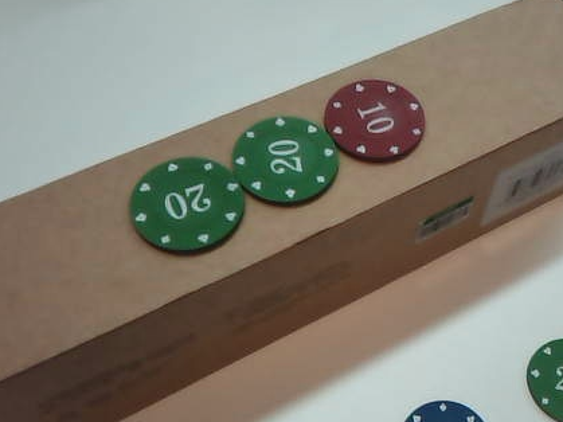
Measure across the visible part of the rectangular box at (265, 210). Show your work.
Physical span ≈ 9.0 cm
Edge pixels: (218, 119), (320, 316)
Span in pixels = √((320 - 218)² + (316 - 119)²) = 222 px
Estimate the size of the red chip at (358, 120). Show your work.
Physical span ≈ 3.8 cm
Edge pixels: (324, 120), (423, 120)
Span in pixels = 423 - 324 = 99 px
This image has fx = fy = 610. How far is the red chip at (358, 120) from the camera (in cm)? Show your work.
Distance = focal length · physical span / span in pixels = 610 · 3.8 / 99 = 23.4 cm
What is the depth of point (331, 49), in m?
0.34
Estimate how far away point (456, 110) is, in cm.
24.1
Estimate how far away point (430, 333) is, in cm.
27.1
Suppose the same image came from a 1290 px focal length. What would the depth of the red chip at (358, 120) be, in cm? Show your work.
Distance = focal length · physical span / span in pixels = 1290 · 3.8 / 99 = 49.5 cm
